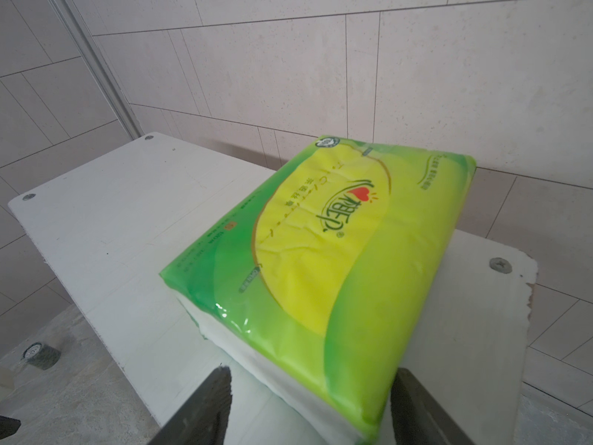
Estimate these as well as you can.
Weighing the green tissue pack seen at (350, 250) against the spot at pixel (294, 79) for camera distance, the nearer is the green tissue pack seen at (350, 250).
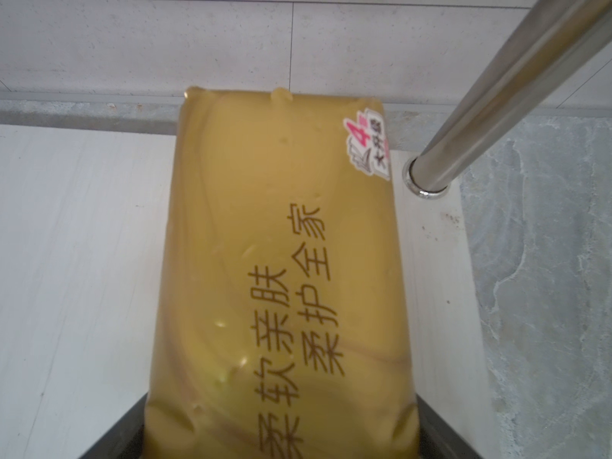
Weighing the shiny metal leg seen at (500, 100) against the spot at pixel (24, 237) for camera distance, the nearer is the shiny metal leg seen at (500, 100).
